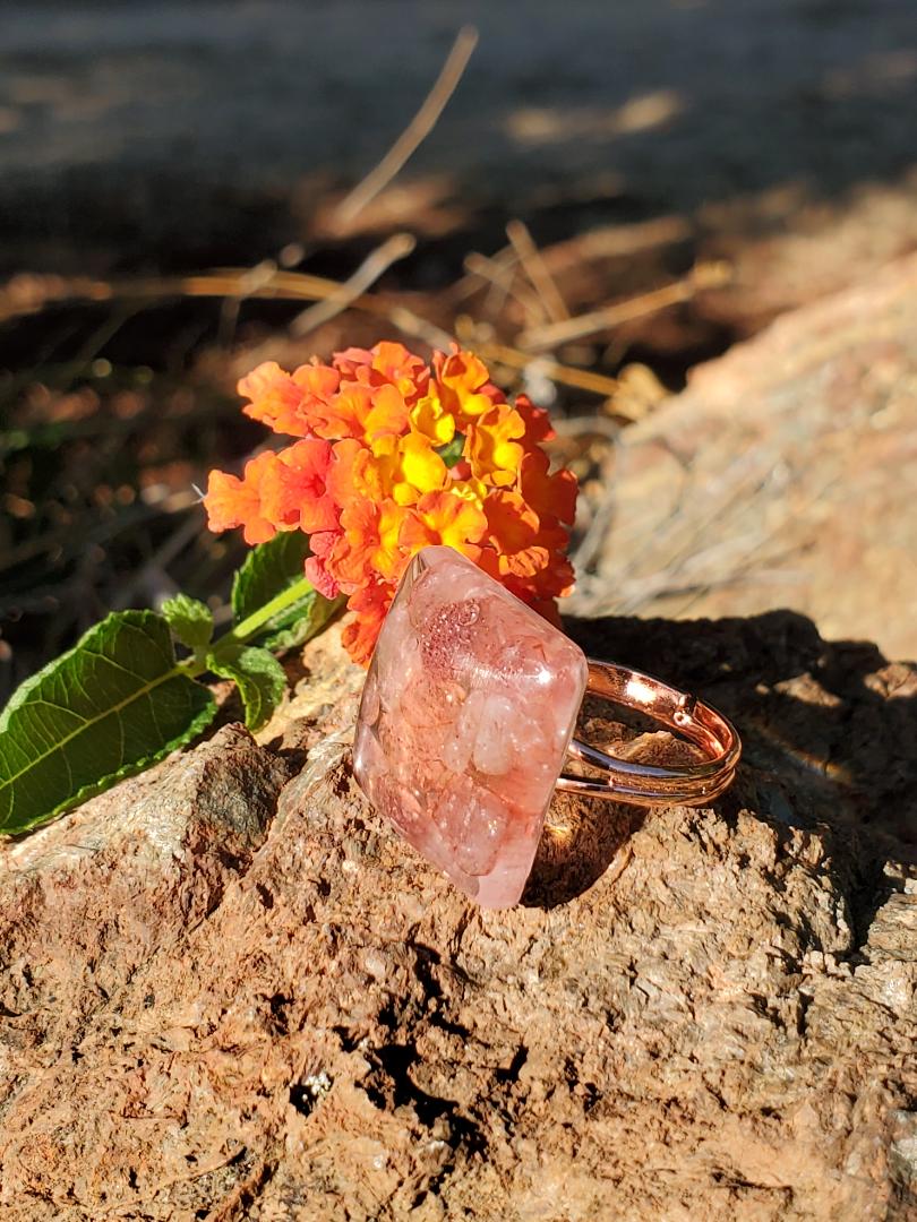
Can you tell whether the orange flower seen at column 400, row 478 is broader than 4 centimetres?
no
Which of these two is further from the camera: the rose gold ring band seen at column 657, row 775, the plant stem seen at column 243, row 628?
the plant stem
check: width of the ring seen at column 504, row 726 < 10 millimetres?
no
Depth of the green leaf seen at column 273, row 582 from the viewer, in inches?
Roughly 7.9 inches from the viewpoint.
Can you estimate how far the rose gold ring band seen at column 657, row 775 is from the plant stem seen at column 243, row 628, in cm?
I'd say 4.7 centimetres.
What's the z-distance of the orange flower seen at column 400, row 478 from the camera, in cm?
It's roughly 17.6 centimetres from the lens.
